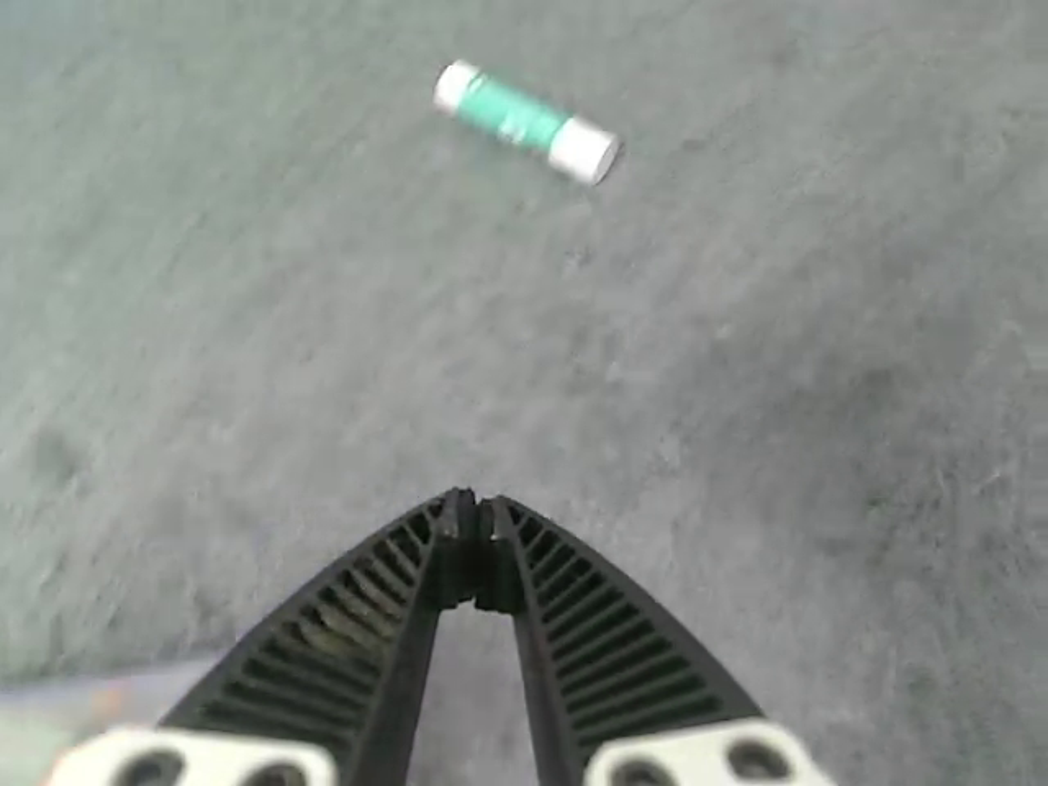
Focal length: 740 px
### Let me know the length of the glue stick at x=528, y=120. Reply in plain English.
From one end to the other, the glue stick at x=528, y=120 is roughly 3.5 inches.

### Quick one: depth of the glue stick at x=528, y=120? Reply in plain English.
The distance from the camera to the glue stick at x=528, y=120 is 12.7 inches.

